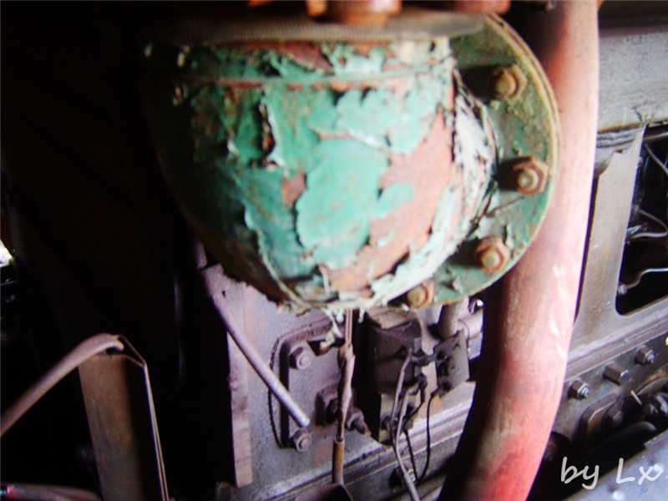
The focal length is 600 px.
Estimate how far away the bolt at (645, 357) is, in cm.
126.5
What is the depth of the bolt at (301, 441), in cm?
80.0
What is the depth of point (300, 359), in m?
0.75
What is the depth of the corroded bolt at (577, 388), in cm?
114.9
